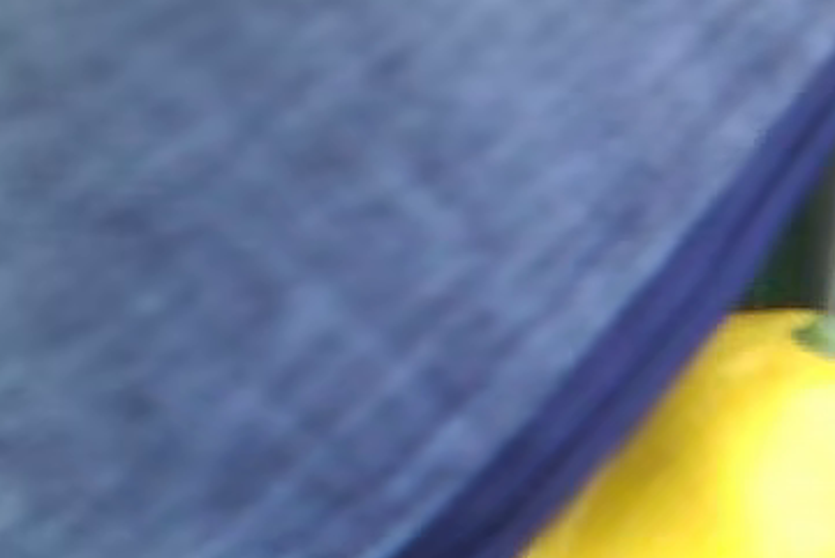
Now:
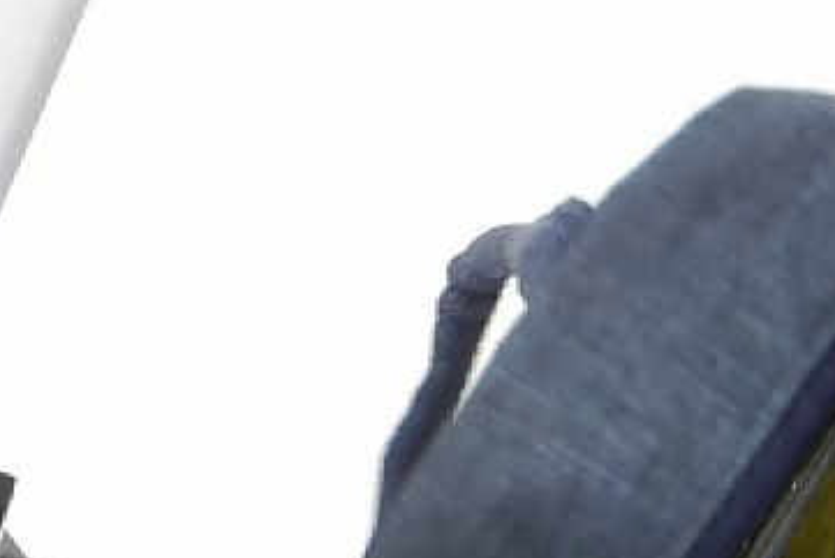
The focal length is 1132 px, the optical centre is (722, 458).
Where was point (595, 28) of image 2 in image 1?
out of view
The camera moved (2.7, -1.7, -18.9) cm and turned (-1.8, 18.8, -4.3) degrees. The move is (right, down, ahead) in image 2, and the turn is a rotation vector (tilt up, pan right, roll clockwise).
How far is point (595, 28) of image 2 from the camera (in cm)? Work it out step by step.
Same point in image 1: out of view, so can't triangulate
Depth ≈ 46.2 cm
